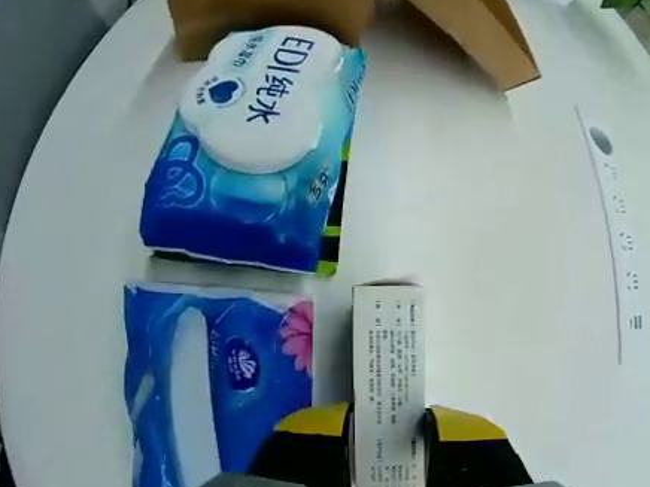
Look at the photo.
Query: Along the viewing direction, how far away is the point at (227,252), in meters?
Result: 0.148 meters
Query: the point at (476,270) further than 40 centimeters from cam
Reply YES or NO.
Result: NO
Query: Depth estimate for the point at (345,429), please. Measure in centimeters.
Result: 8.7 centimeters
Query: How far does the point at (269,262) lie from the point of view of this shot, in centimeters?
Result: 15.3 centimeters
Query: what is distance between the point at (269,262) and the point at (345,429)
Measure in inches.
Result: 3.5 inches
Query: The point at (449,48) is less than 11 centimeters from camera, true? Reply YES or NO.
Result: NO
